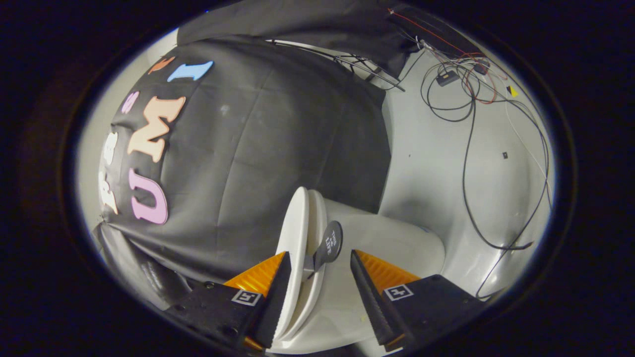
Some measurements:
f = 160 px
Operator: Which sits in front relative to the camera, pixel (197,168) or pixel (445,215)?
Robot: pixel (445,215)
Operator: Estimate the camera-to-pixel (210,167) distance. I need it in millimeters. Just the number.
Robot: 467
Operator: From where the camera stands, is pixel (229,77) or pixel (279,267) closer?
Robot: pixel (279,267)
